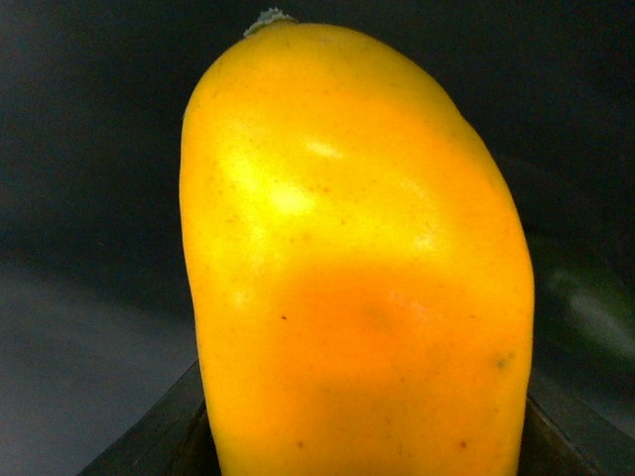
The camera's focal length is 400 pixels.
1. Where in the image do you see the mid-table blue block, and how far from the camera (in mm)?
I can't find the mid-table blue block in this picture.
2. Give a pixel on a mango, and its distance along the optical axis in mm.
[357, 259], 57 millimetres
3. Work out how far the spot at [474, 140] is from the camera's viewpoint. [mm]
about 67 millimetres
